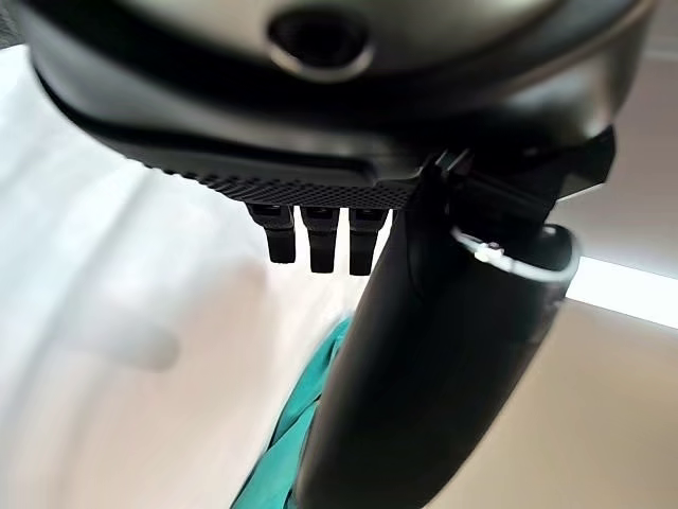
**I'd like the distance from the camera to the spot at (2, 271).
[a] 13.3 cm
[b] 3.0 cm
[c] 6.3 cm**
[a] 13.3 cm

**Please report the distance between the lens and the spot at (39, 242).
[a] 30.8 cm
[b] 14.1 cm
[c] 6.5 cm
[d] 67.2 cm**
[b] 14.1 cm

**Give me the depth of the spot at (443, 300).
[a] 2.8 cm
[b] 6.3 cm
[c] 4.2 cm**
[b] 6.3 cm

